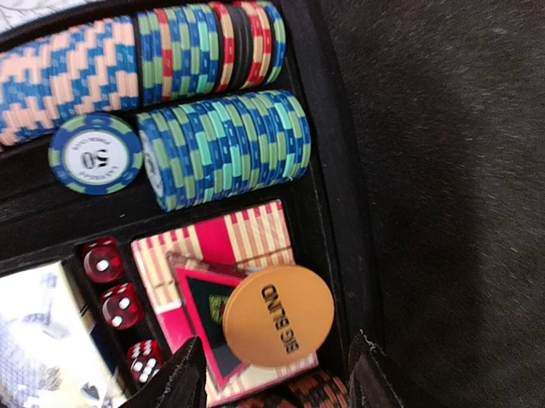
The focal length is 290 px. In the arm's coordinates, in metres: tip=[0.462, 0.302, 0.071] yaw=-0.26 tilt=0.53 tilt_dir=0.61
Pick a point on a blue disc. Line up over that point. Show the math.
Blue disc: pixel (95, 150)
Going straight down, the gripper lands at: (262, 330)
Gap right in the picture: about -0.062 m
Gap up in the picture: about 0.075 m
Picture right, in the arm's axes = (cos(yaw), sin(yaw)) = (cos(-0.26), sin(-0.26)) = (0.966, -0.257)
Picture up, in the arm's axes = (-sin(yaw), cos(yaw)) = (0.257, 0.966)
Move = gap right * picture right + gap up * picture up = -0.062 * (0.966, -0.257) + 0.075 * (0.257, 0.966) = (-0.041, 0.088) m
Goal = tip + move = (0.462, 0.302) + (-0.041, 0.088) = (0.421, 0.390) m
Length of the move = sqrt((-0.041)^2 + 0.088^2) = 0.097 m
Lined up already (within 0.02 m)? 0.097 >= 0.02, so no
